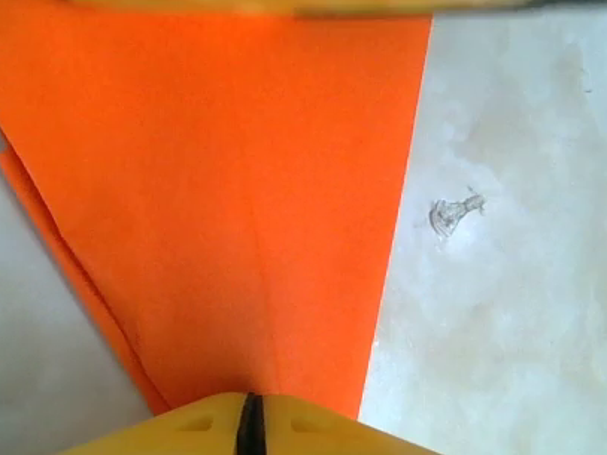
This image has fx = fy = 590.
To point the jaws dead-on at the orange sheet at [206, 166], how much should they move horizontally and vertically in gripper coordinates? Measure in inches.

Left by 0.3 in; up by 1.5 in.

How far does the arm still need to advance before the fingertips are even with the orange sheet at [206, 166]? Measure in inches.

0.7 in.

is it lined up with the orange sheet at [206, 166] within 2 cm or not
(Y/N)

N.

